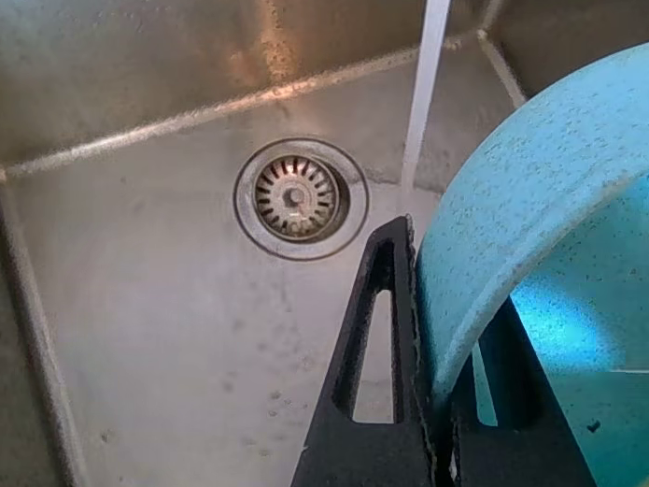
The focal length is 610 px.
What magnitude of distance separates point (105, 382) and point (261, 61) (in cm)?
29.6

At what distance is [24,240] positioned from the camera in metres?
0.518

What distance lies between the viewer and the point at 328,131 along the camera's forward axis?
0.564 meters

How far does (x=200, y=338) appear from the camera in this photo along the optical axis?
494 millimetres

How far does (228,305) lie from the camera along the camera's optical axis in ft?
1.656

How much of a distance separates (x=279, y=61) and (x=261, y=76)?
21mm

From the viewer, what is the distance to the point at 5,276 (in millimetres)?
488

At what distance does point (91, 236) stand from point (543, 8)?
16.85 inches

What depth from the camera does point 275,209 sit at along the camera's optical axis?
0.537 meters

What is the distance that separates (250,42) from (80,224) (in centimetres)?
20.9

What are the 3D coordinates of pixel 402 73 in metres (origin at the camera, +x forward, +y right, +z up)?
(0.586, 0.075, 0.163)

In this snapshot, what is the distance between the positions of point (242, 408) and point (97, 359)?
0.121 metres

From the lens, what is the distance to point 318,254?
0.523 meters

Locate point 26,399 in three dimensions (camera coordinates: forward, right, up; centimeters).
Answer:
(43.8, -21.1, -11.1)

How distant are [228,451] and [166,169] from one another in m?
0.247

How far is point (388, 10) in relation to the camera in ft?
1.767

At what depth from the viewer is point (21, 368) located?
1.480 ft

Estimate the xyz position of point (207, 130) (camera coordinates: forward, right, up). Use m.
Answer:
(0.561, -0.104, 0.102)
